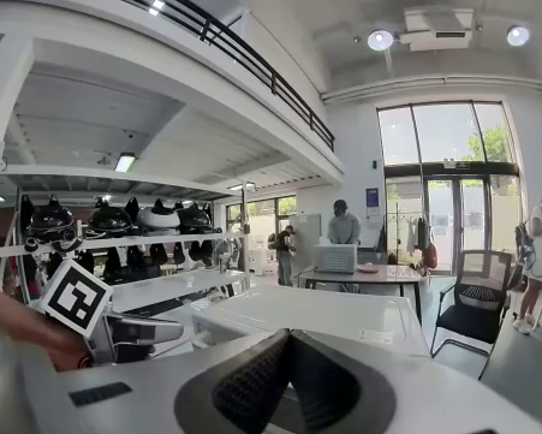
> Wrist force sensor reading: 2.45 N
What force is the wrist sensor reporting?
2.45 N
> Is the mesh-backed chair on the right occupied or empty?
The chair is empty.
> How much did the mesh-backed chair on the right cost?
The photo can't tell.
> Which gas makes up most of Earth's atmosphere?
Nitrogen
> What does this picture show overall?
It shows a bright, high-ceilinged room with white tables, shelves of dark rounded gear, a few people in the background, and a gripper's black textured fingers in the foreground.
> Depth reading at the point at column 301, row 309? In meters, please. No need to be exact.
approximately 0.3 m
